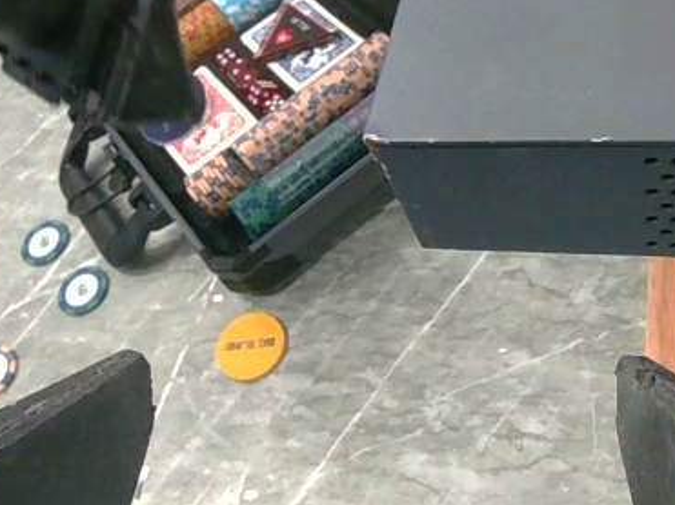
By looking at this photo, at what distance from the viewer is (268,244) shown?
19.78 inches

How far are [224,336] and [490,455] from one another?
0.640 feet

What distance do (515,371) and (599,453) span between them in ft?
0.220

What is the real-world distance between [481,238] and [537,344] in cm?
29.1

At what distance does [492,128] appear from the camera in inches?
6.06

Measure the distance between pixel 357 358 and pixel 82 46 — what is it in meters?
0.236

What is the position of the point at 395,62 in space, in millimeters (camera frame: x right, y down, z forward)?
(13, -41, 171)

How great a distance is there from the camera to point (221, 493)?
476 millimetres

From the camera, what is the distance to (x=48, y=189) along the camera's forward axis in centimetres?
66.5

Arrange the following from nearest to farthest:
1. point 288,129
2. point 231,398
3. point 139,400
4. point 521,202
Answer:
point 139,400 → point 521,202 → point 231,398 → point 288,129

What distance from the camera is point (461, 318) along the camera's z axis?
48.2cm

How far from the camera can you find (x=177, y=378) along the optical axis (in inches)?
20.79

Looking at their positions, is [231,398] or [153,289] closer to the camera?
[231,398]

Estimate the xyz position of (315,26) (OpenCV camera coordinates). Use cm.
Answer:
(-1.6, -17.5, 62.0)

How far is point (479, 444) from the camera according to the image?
0.437m

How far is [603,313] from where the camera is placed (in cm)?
45.2

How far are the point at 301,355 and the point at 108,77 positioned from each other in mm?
209

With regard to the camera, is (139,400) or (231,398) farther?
(231,398)

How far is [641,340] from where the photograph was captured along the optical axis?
436mm

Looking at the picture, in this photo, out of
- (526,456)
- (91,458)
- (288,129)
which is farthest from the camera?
(288,129)

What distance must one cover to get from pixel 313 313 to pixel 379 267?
52 millimetres

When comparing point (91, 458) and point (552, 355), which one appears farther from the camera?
point (552, 355)

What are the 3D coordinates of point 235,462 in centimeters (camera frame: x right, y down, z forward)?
(-6.1, 12.8, 48.3)
